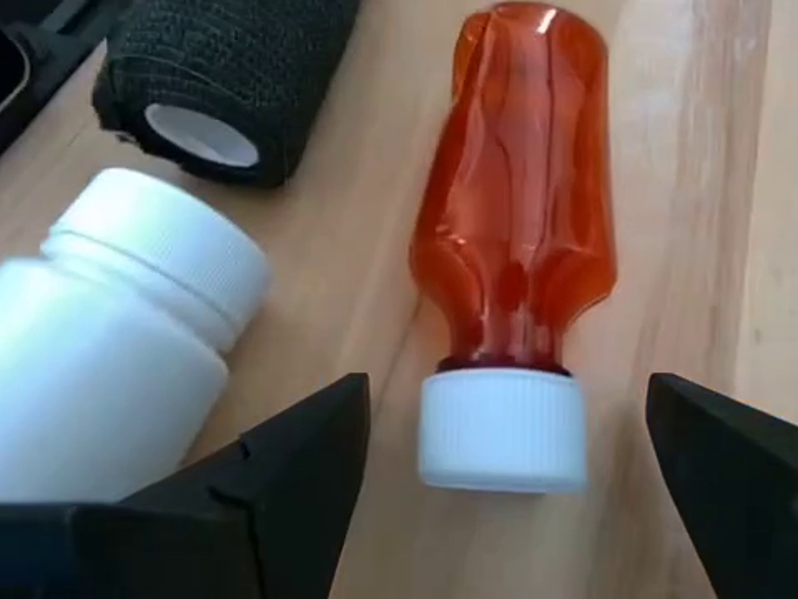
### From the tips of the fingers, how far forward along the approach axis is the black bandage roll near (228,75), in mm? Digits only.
24

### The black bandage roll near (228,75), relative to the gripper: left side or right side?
left

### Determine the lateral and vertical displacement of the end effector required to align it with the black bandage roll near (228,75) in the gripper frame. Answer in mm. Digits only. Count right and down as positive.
[-57, -61]

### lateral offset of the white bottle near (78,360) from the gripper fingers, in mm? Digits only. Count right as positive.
-68

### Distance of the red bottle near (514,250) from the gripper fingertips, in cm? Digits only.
3.0

